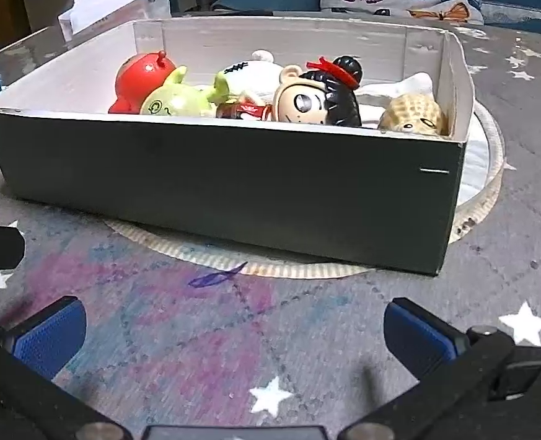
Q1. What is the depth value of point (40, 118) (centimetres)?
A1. 22.6 cm

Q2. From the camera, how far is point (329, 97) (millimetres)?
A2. 247 mm

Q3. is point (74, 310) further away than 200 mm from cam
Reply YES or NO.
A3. NO

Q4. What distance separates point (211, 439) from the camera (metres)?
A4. 0.058 m

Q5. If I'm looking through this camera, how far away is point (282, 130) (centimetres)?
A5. 18.9 cm

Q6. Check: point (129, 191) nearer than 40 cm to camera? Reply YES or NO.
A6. YES

